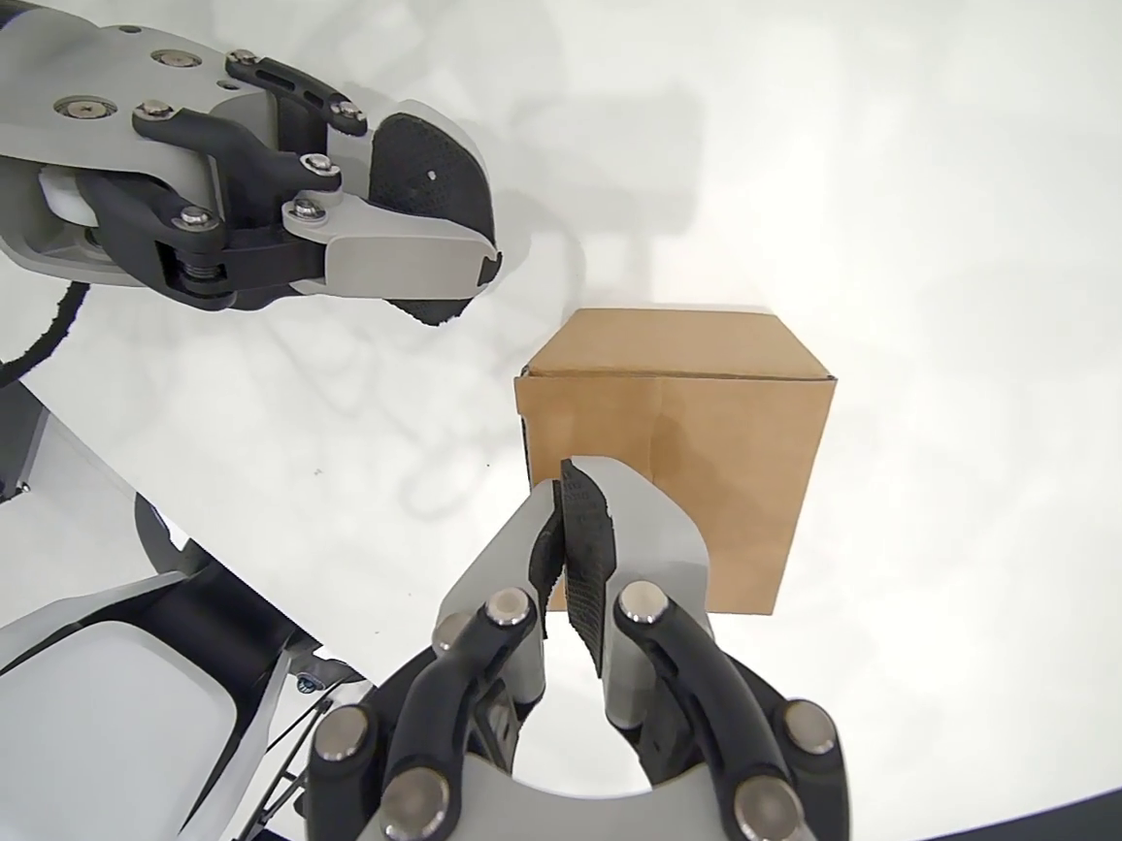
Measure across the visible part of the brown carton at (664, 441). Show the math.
True span: about 8.1 cm
Edges: (516, 400), (808, 481)
Span in the image = sqrt((808 - 516)^2 + (481 - 400)^2) = 303 px
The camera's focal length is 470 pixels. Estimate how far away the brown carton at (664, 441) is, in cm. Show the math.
Depth = focal length * true span / span in the image = 470 * 8.1 / 303 = 12.6 cm
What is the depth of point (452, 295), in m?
0.15
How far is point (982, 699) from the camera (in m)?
0.27
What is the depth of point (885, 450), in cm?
20.7
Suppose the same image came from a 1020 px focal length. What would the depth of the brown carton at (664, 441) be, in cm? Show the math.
Depth = focal length * true span / span in the image = 1020 * 8.1 / 303 = 27.3 cm
